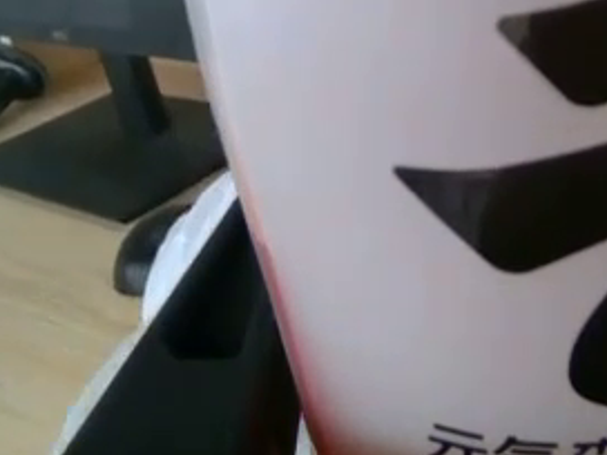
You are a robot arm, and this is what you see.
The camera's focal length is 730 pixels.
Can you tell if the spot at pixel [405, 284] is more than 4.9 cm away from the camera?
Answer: yes
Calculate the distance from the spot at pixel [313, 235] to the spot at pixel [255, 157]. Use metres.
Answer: 0.008 m
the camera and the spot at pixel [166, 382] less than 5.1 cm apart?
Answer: no
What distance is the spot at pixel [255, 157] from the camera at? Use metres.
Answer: 0.063 m
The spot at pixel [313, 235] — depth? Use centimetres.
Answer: 6.5 cm
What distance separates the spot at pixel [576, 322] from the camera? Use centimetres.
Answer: 6.1 cm
